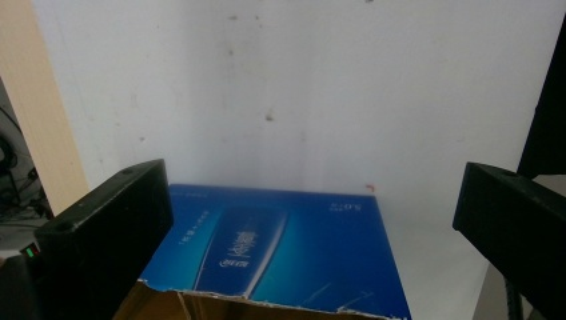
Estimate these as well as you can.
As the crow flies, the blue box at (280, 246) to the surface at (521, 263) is 19 centimeters.
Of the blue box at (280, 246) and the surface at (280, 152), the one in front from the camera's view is the blue box at (280, 246).
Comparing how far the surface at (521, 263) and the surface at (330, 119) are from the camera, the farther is the surface at (330, 119).
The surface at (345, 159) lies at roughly 31 centimeters from the camera.
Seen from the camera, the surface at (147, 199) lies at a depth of 8 centimeters.
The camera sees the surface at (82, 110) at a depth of 33 centimeters.
